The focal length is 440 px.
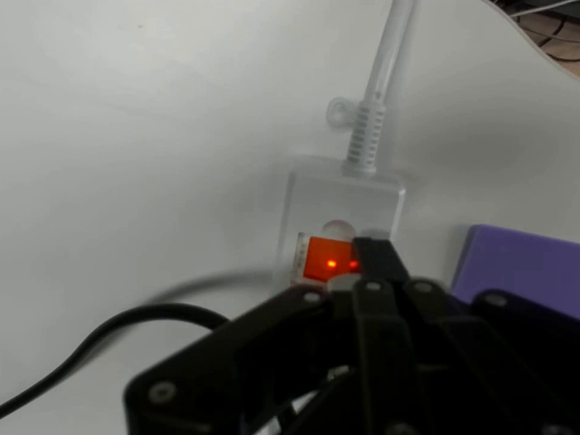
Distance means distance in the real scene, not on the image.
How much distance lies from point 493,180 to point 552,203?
3.3cm

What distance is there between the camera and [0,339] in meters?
0.256

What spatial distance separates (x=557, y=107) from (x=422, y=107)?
6.3cm

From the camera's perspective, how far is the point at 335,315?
122 mm

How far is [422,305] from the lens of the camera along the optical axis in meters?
0.119

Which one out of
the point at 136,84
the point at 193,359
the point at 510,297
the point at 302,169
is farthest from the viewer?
the point at 136,84

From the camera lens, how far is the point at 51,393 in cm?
26.6

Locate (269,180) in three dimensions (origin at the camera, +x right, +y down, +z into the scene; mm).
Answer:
(-10, -19, 223)

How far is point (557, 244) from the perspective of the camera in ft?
0.744

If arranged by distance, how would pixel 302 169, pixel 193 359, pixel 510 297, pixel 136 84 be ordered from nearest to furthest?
pixel 193 359 < pixel 510 297 < pixel 302 169 < pixel 136 84

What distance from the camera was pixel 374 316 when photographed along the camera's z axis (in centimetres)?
10.5

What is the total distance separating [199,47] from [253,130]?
4.5cm

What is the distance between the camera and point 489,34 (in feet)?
0.652

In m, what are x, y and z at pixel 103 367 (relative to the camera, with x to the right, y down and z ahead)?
(-0.108, 0.087, 0.259)

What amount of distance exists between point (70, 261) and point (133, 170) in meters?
0.064

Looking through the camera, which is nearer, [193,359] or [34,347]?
[193,359]

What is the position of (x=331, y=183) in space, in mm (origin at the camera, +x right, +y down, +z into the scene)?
(17, -14, 182)

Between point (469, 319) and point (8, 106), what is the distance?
226 millimetres

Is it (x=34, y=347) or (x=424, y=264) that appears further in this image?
(x=34, y=347)

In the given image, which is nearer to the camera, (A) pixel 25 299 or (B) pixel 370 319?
(B) pixel 370 319

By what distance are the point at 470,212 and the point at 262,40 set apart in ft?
0.432

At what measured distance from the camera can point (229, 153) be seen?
22.0cm

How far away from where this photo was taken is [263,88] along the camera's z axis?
0.210 m
